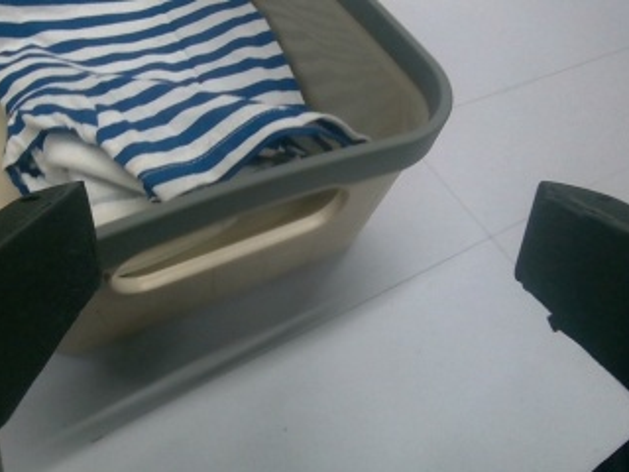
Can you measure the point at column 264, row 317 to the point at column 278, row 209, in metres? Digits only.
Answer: 0.058
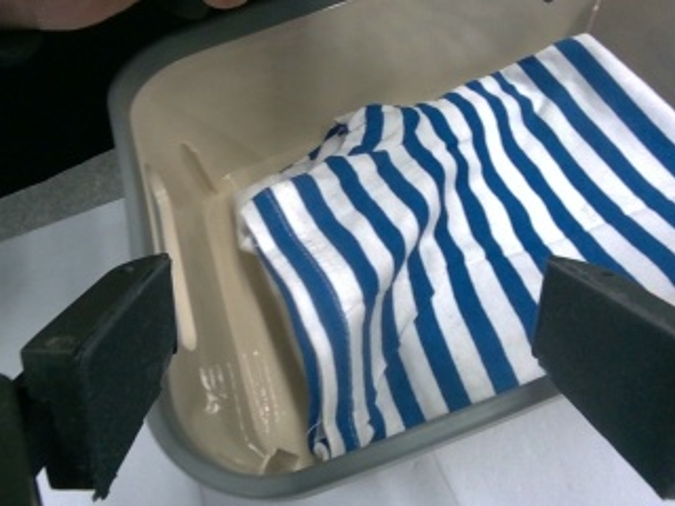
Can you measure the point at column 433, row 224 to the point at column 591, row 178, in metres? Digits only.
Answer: 0.083
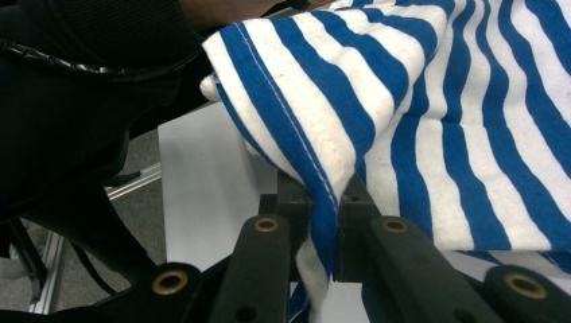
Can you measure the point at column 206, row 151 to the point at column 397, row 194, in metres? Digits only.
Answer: 0.273
